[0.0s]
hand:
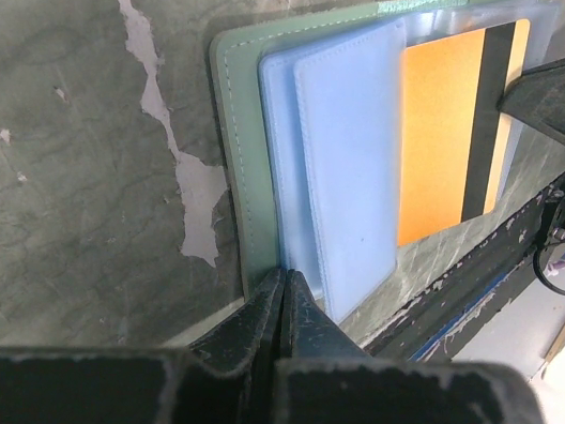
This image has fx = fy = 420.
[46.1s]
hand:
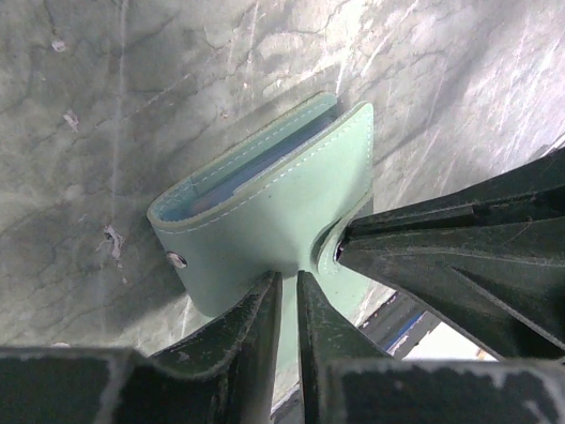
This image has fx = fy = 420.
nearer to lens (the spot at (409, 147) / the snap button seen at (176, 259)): the snap button seen at (176, 259)
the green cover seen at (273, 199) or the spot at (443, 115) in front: the green cover seen at (273, 199)
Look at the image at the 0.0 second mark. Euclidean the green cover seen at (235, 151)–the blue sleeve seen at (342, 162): 35 millimeters
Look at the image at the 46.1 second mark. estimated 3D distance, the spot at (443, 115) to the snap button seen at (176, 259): 160 millimeters
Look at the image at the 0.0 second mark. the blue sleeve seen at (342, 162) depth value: 131 millimeters
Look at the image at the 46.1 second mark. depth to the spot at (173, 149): 114 millimeters
